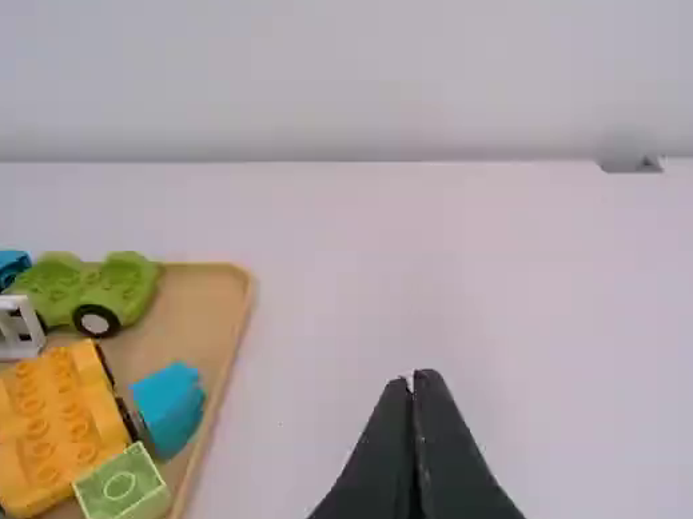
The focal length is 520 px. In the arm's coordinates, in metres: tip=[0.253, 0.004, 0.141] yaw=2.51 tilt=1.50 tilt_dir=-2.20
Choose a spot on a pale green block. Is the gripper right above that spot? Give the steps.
Pale green block: at (122, 487)
Spot straight below the gripper: below the picture
Gap right in the picture ≈ -0.137 m
Gap up in the picture ≈ 0.079 m
Picture right, in the arm's axes = (cos(yaw), sin(yaw)) = (cos(2.51), sin(2.51)) = (-0.807, 0.590)
Picture up, in the arm's axes = (-sin(yaw), cos(yaw)) = (-0.590, -0.807)
Move = gap right * picture right + gap up * picture up = -0.137 * (-0.807, 0.590) + 0.079 * (-0.590, -0.807) = (0.064, -0.145) m
New position = tip + move = (0.253, 0.004) + (0.064, -0.145) = (0.317, -0.141) m
Length of the move = sqrt(0.064^2 + (-0.145)^2) = 0.158 m
Lined up (within 0.02 m)? 0.158 >= 0.02, so no
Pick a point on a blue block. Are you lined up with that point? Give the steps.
Blue block: at (168, 406)
Spot straight below the gripper: below the picture
Gap right in the picture ≈ -0.127 m
Gap up in the picture ≈ 0.116 m
Picture right, in the arm's axes = (cos(yaw), sin(yaw)) = (cos(2.51), sin(2.51)) = (-0.807, 0.590)
Picture up, in the arm's axes = (-sin(yaw), cos(yaw)) = (-0.590, -0.807)
Move = gap right * picture right + gap up * picture up = -0.127 * (-0.807, 0.590) + 0.116 * (-0.590, -0.807) = (0.034, -0.169) m
New position = tip + move = (0.253, 0.004) + (0.034, -0.169) = (0.287, -0.165) m
Length of the move = sqrt(0.034^2 + (-0.169)^2) = 0.172 m
Lined up (within 0.02 m)? 0.172 >= 0.02, so no
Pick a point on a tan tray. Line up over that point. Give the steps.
Tan tray: at (176, 304)
Spot straight below the gripper: below the picture
Gap right in the picture ≈ -0.170 m
Gap up in the picture ≈ 0.224 m
Picture right, in the arm's axes = (cos(yaw), sin(yaw)) = (cos(2.51), sin(2.51)) = (-0.807, 0.590)
Picture up, in the arm's axes = (-sin(yaw), cos(yaw)) = (-0.590, -0.807)
Move = gap right * picture right + gap up * picture up = -0.170 * (-0.807, 0.590) + 0.224 * (-0.590, -0.807) = (0.005, -0.281) m
New position = tip + move = (0.253, 0.004) + (0.005, -0.281) = (0.258, -0.277) m
Length of the move = sqrt(0.005^2 + (-0.281)^2) = 0.281 m
Lined up to begin with (within 0.02 m)? 0.281 >= 0.02, so no
